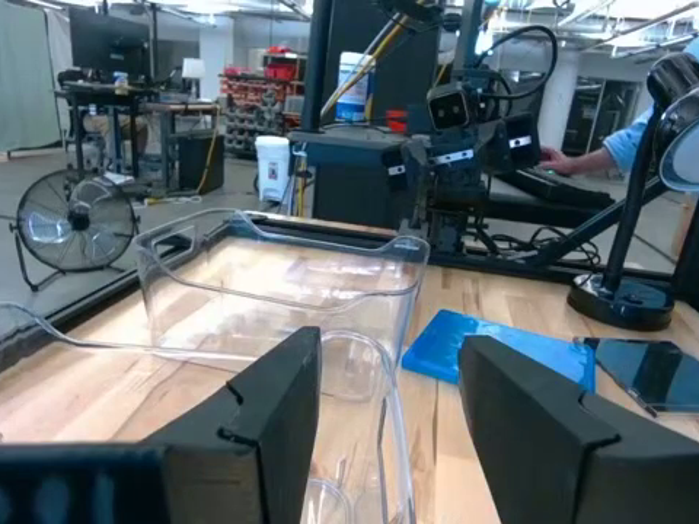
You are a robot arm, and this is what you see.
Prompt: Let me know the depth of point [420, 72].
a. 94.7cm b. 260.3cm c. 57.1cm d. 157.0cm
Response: d. 157.0cm

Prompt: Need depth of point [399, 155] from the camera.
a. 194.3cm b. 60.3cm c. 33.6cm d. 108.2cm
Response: b. 60.3cm

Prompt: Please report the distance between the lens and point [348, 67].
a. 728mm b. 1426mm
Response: b. 1426mm

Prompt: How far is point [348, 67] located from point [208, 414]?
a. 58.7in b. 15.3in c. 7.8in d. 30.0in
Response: a. 58.7in

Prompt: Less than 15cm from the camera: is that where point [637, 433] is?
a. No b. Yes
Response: b. Yes

